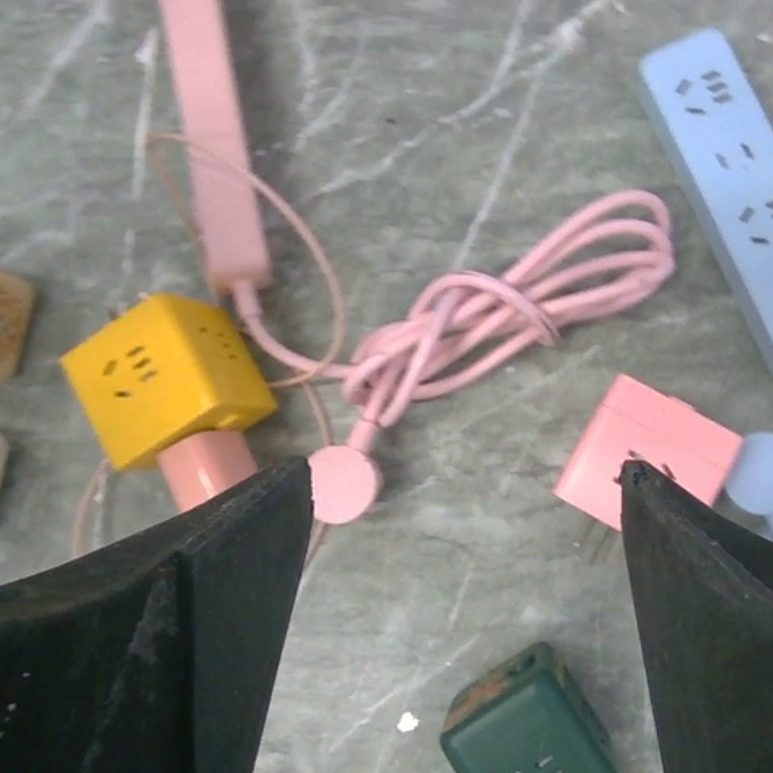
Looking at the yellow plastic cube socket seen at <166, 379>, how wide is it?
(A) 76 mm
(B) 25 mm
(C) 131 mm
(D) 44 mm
(A)
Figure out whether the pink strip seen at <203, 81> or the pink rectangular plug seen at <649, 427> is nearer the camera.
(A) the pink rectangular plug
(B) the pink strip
(A)
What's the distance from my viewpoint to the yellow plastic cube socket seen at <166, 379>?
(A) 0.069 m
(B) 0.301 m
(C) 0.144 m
(B)
